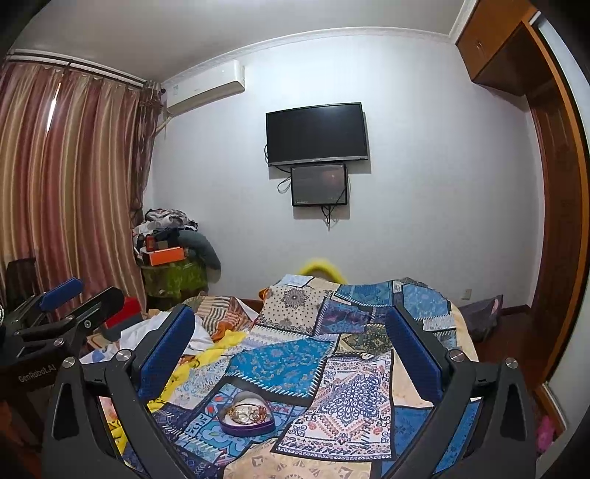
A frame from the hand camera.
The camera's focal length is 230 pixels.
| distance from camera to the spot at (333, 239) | 1.6 m |
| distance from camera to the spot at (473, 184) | 1.2 m |
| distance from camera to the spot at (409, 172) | 1.4 m |
